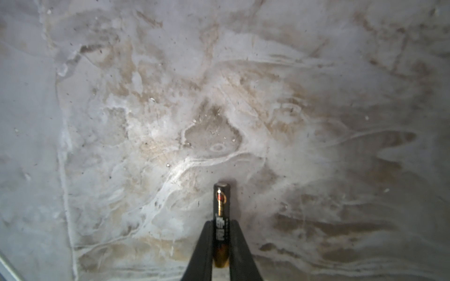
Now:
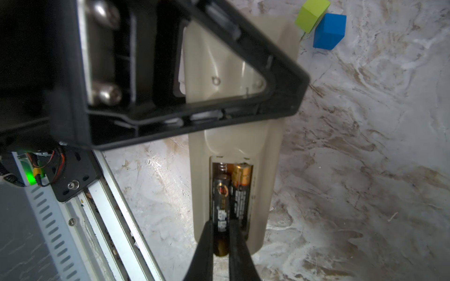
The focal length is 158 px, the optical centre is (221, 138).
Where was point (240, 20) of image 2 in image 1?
moved
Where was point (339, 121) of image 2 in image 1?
out of view
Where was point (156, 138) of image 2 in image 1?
moved
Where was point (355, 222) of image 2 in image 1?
[396, 109]
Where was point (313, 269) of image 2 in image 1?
[298, 229]
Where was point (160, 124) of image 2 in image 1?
moved
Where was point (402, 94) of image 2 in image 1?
out of view
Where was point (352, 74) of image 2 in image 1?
out of view
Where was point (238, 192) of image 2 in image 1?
moved
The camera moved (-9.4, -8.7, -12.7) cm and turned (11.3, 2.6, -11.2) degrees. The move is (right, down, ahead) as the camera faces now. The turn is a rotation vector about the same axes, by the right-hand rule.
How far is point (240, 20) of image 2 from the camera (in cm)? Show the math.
Same point in image 1: it moved, so can't triangulate
Depth ≈ 5.0 cm
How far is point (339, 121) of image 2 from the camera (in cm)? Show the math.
Same point in image 1: out of view, so can't triangulate
Depth ≈ 23.6 cm
